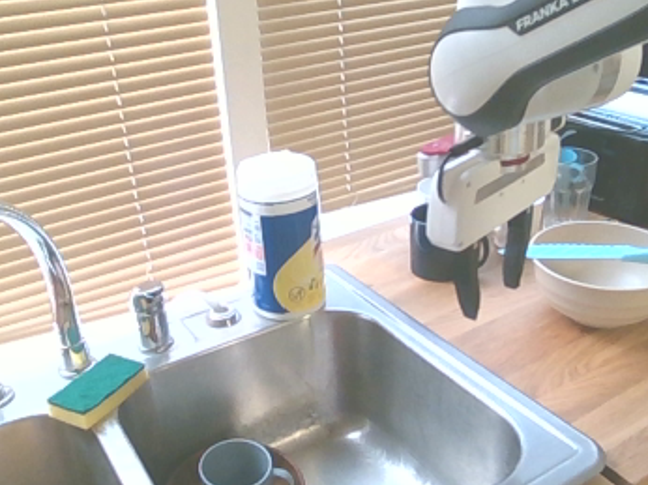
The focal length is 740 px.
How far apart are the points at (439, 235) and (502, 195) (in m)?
0.086
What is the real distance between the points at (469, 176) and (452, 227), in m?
0.049
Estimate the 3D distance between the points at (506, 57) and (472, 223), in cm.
20.8
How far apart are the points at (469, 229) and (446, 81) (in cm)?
17.4
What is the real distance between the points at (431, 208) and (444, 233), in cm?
2.6
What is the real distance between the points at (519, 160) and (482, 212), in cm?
6.3
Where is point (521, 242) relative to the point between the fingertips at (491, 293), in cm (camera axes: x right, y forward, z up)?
3.3, 0.2, 5.4
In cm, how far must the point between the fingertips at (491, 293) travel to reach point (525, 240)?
6.8
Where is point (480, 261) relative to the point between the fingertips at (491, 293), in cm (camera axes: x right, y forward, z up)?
-2.5, -5.9, 3.9
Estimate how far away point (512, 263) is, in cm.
82.0
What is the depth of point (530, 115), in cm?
58.3
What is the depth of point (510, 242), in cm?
81.4
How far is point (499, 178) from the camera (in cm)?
72.6
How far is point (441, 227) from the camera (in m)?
0.692
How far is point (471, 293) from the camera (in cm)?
75.4
